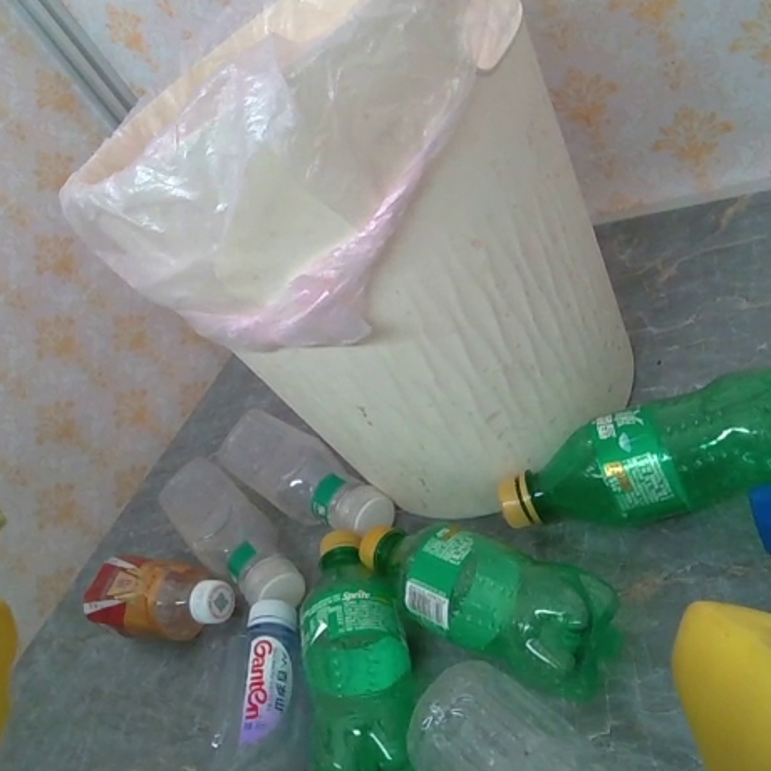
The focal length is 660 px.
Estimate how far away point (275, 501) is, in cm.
50.1
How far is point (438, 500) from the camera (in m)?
0.427
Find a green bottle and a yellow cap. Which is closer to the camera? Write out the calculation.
Green bottle: at (667, 458), depth ≈ 32.9 cm
Yellow cap: at (518, 510), depth ≈ 38.0 cm
Compare the depths: 32.9 < 38.0
Closer to the camera: green bottle
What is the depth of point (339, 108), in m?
0.249
